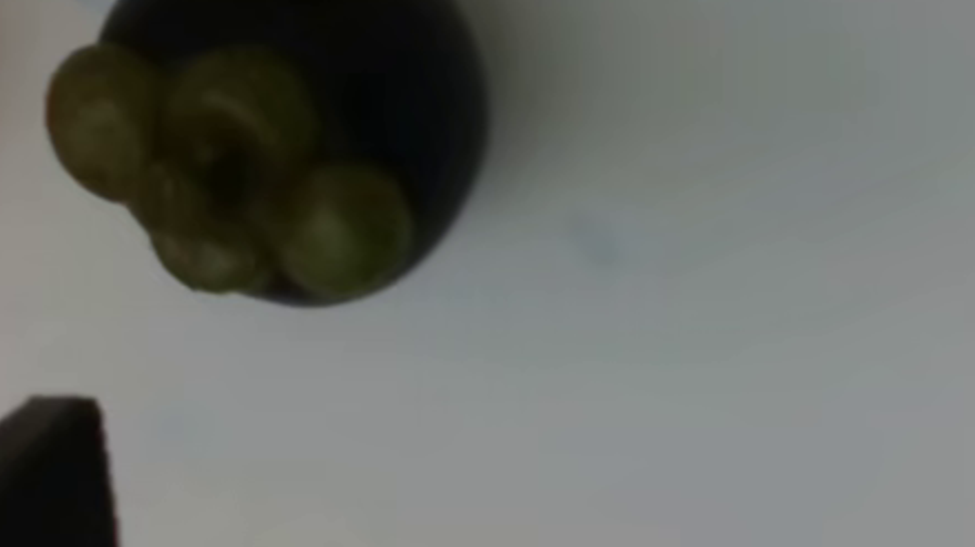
After a 8 inches push forward along its pointing axis, is the end effector still shy of the mangosteen @ x=306, y=96? Answer yes or no.
no

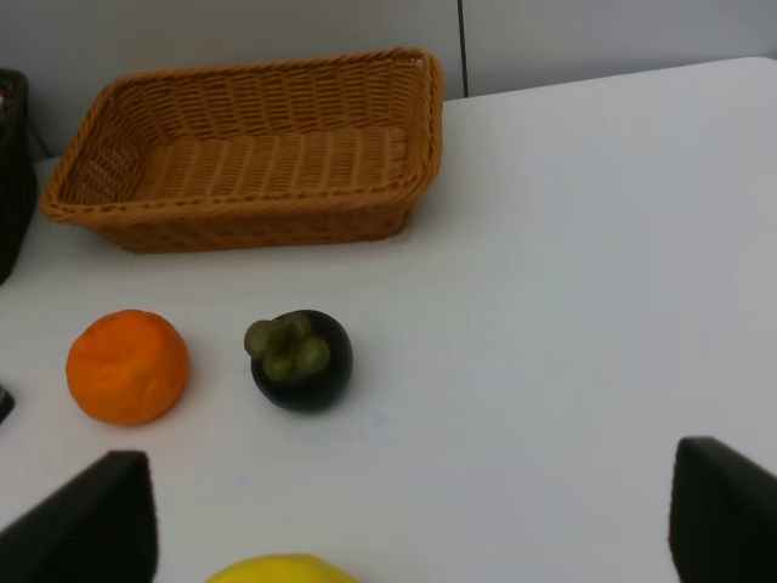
After a 6 inches push forward along its pointing axis, is the end effector still shy of the mangosteen @ x=300, y=358? Answer yes or no.
yes

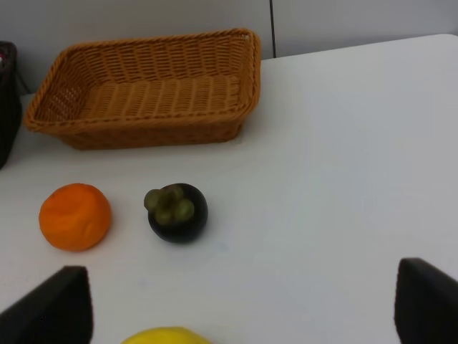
After a 5.8 inches push forward along its pointing axis, is the end effector still shy of the mangosteen @ x=177, y=211? Answer yes or no.
yes

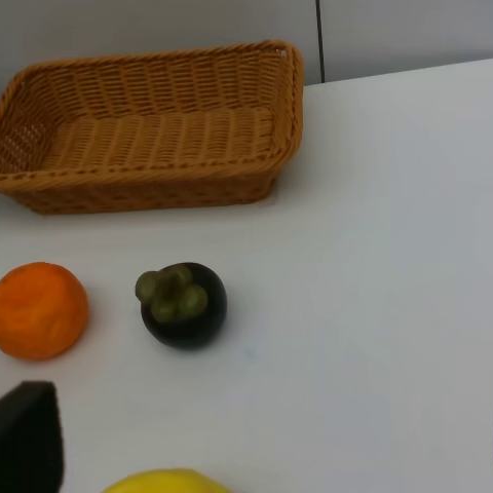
After a 8 inches push forward along its pointing axis, is the end effector still shy of the mangosteen @ x=183, y=303? Answer yes or no.
yes

